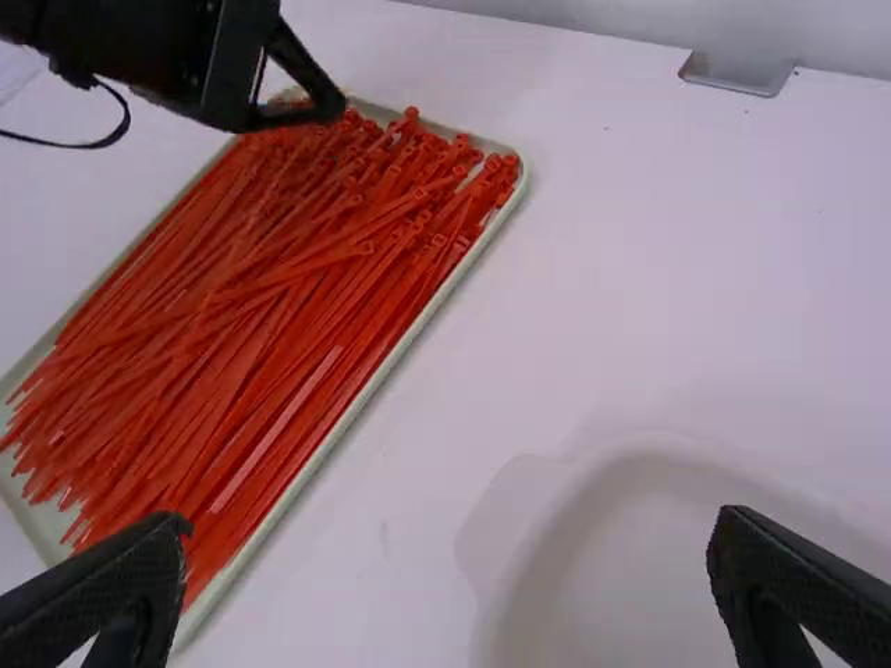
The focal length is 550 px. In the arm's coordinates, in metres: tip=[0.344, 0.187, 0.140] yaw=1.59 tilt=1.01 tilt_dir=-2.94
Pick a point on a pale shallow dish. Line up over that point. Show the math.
Pale shallow dish: pixel (586, 475)
Going straight down, the gripper lands at: (560, 609)
Gap right in the picture: about 0.019 m
Gap up in the picture: about 0.048 m
Picture right, in the arm's axes = (cos(yaw), sin(yaw)) = (cos(1.59), sin(1.59)) = (-0.019, 1.000)
Picture up, in the arm's axes = (-sin(yaw), cos(yaw)) = (-1.000, -0.019)
Move = gap right * picture right + gap up * picture up = 0.019 * (-0.019, 1.000) + 0.048 * (-1.000, -0.019) = (-0.048, 0.018) m
New position = tip + move = (0.344, 0.187) + (-0.048, 0.018) = (0.296, 0.205) m
Length of the move = sqrt((-0.048)^2 + 0.018^2) = 0.051 m
Lined up before the move (within 0.02 m)? 0.051 >= 0.02, so no
